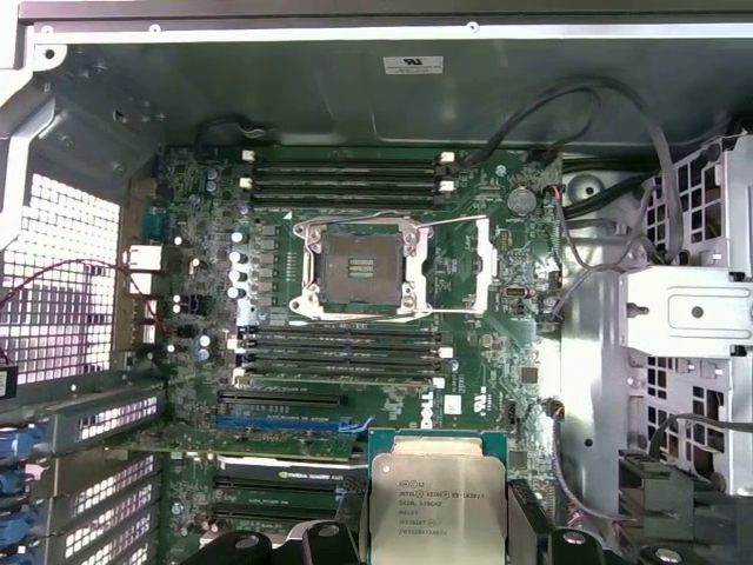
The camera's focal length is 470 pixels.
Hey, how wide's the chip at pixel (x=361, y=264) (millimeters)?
I'd estimate 58 mm.

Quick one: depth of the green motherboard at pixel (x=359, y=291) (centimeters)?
I'd say 33.1 cm.

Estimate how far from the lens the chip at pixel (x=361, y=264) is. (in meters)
0.332 m.

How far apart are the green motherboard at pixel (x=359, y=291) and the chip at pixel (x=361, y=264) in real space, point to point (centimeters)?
Somewhere around 1.9 cm.

